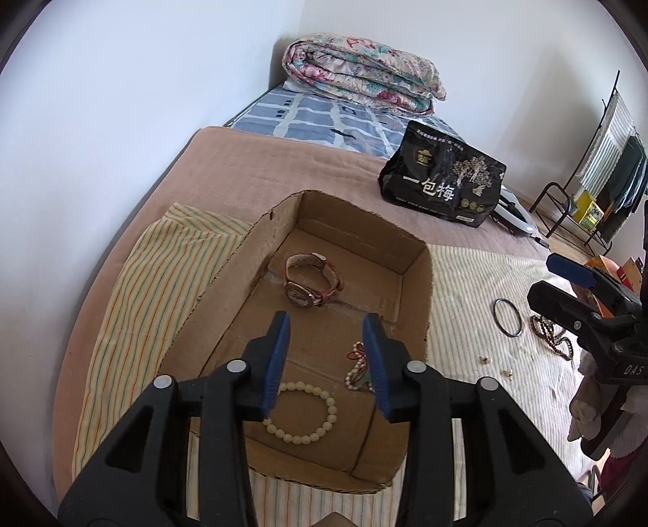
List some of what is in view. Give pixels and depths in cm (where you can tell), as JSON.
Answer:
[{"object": "shallow cardboard box", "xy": [418, 284], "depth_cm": 25.4}, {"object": "clothes rack", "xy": [600, 191]}, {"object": "cream bead bracelet", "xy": [302, 414]}, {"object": "dark bead string", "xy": [553, 335]}, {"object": "black ring", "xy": [507, 317]}, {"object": "red-strapped watch", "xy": [310, 286]}]

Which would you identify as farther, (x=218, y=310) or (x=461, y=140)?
(x=461, y=140)

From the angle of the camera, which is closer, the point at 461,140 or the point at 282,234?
the point at 282,234

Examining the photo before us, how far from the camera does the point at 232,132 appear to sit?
454 millimetres

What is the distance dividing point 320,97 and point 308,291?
0.967 metres

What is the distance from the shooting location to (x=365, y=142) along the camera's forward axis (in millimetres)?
616

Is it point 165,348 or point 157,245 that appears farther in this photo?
point 157,245

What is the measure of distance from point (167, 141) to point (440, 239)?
1.638ft

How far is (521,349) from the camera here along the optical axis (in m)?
0.271

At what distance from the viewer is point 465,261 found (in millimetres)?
366

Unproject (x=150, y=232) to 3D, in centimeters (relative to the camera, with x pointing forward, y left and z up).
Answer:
(25.4, 21.6, 2.9)

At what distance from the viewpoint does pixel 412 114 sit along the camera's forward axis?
0.988m

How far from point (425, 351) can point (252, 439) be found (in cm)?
15.7

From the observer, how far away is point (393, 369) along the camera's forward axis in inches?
2.92

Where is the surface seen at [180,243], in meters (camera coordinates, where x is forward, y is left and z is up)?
(0.262, 0.171, 0.015)

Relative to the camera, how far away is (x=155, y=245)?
25.1cm

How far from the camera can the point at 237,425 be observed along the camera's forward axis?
5.3 cm

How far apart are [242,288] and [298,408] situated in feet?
0.392
